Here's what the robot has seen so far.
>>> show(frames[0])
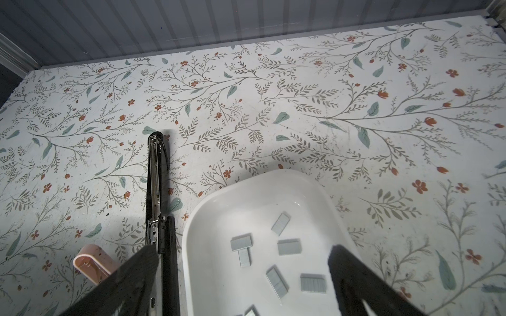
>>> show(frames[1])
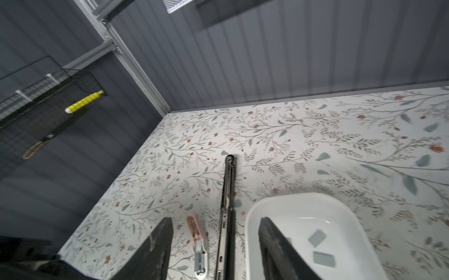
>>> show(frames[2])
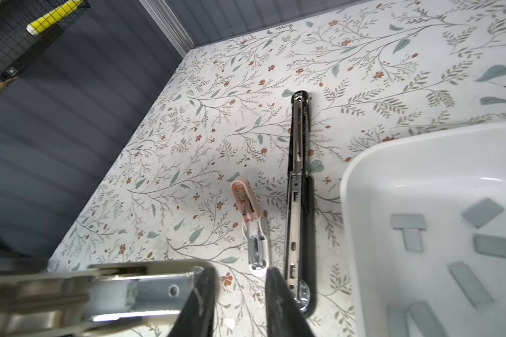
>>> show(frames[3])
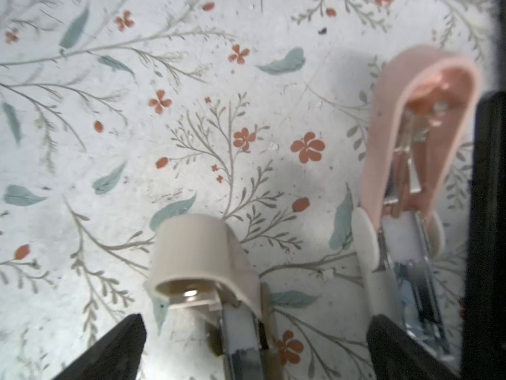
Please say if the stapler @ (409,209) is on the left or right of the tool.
right
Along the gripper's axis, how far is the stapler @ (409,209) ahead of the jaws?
around 0.019 m
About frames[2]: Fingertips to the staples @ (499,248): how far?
around 0.234 m
